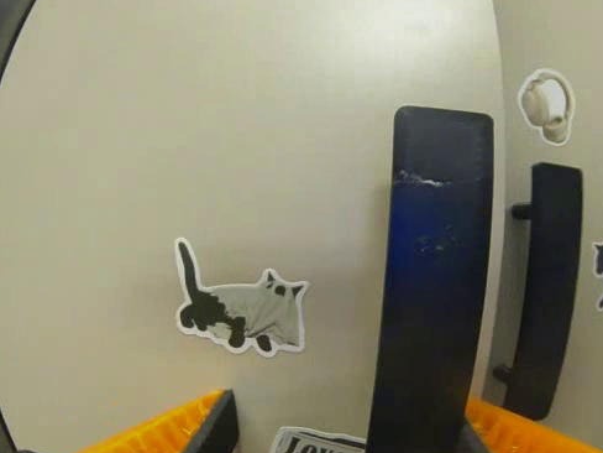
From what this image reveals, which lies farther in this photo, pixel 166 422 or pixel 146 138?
pixel 146 138

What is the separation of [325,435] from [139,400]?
0.08 m

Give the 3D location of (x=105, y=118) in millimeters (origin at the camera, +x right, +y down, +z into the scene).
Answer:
(-90, -55, 158)

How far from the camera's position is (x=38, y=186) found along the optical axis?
0.16 meters

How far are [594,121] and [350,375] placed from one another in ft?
0.69

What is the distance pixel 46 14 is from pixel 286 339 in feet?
0.81

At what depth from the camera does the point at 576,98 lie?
181mm

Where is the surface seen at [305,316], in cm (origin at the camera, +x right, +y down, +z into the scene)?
(0.1, 3.8, 14.6)

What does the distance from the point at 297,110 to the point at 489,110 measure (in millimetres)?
80

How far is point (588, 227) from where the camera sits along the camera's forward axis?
6.91 inches

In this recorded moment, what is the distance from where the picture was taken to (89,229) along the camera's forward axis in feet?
0.51

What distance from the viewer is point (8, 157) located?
0.530 feet

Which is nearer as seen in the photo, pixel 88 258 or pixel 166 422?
pixel 166 422

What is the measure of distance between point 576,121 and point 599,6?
0.13 metres

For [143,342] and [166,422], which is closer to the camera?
[166,422]

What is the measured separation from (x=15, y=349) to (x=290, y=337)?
0.15 m

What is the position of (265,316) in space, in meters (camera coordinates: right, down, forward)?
(-0.014, 0.039, 0.147)

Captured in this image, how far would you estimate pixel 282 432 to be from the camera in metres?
0.14

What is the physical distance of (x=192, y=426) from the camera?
0.12 meters

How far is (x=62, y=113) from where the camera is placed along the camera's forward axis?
0.525ft

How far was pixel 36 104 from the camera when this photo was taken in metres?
0.16
